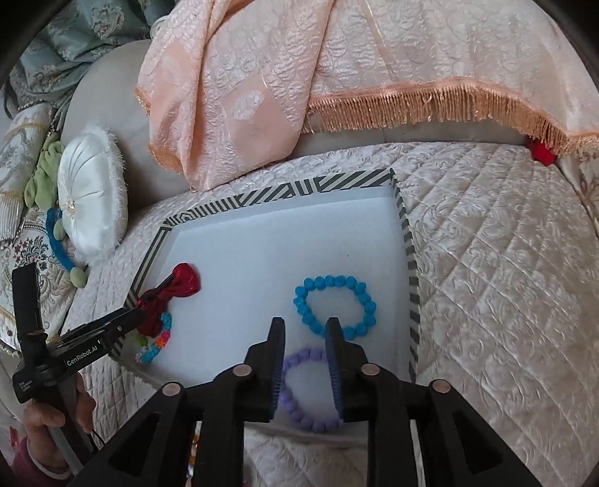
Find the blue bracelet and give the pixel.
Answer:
[335, 306]

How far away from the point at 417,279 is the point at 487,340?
3.09 inches

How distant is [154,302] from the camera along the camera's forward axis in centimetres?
24.2

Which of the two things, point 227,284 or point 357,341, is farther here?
point 227,284

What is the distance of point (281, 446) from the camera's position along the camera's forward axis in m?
0.124

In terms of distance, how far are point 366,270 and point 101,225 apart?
57.9 cm

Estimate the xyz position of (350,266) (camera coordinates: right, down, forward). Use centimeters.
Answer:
(4.4, 2.0, 19.9)

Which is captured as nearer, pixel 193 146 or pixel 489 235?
pixel 489 235

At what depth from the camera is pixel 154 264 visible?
0.980ft

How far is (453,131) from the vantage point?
10.27 inches

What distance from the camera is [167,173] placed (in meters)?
0.491

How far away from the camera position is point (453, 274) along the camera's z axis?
0.161 m

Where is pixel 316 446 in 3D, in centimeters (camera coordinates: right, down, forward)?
(1.2, 14.0, 11.8)

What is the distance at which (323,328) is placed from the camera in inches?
6.75

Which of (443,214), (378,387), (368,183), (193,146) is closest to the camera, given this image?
(378,387)

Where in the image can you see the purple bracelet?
(311,391)

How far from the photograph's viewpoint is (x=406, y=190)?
0.235 m

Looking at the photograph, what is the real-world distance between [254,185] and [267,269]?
0.591ft

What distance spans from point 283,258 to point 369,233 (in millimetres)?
88
